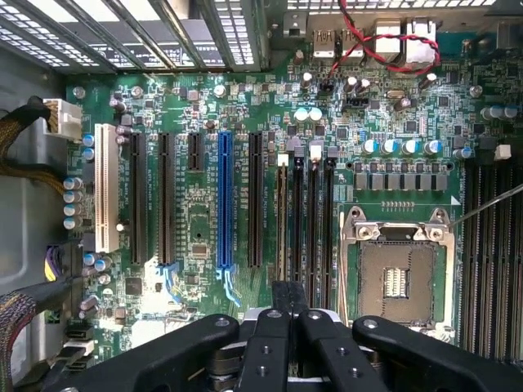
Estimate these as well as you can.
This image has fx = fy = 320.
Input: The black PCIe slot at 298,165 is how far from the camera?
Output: 0.208m
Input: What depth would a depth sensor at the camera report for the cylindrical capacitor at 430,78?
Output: 0.200m
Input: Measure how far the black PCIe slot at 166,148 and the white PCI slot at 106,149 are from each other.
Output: 0.038m
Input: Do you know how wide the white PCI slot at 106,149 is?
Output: 0.014m
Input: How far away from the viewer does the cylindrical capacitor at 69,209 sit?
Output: 0.217m
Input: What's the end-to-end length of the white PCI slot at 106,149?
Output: 0.083m
